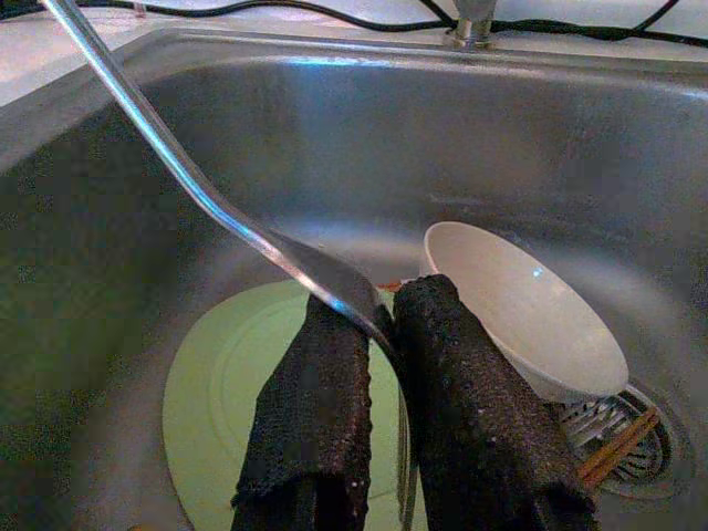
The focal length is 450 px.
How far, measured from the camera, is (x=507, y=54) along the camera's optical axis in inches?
13.25

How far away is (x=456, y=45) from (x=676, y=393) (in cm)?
30.7

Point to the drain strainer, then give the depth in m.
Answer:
[603,426], 0.303 m

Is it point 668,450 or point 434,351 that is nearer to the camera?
point 434,351

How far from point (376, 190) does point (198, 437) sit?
0.238 metres

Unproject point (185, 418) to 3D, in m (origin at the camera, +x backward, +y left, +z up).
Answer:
(-0.282, 0.106, -0.101)

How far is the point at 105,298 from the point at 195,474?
119 mm

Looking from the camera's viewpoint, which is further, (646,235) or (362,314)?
(646,235)

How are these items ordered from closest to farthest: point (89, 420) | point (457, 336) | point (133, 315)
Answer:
point (457, 336), point (89, 420), point (133, 315)

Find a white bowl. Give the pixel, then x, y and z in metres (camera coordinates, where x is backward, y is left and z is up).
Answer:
(520,310), at (-0.322, -0.125, -0.036)

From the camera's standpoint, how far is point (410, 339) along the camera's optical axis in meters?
0.080

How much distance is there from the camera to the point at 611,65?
32.5 centimetres

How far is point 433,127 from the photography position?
35.1 cm

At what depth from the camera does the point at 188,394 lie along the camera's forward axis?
294 mm

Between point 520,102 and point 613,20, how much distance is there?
142 millimetres

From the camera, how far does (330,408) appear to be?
61 millimetres

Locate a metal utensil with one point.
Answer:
(166, 154)

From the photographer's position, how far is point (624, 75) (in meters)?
0.316

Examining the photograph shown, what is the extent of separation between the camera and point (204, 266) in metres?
0.367

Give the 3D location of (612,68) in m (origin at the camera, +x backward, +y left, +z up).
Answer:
(-0.322, -0.194, 0.143)

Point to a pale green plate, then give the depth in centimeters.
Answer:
(220, 387), 29.6 centimeters
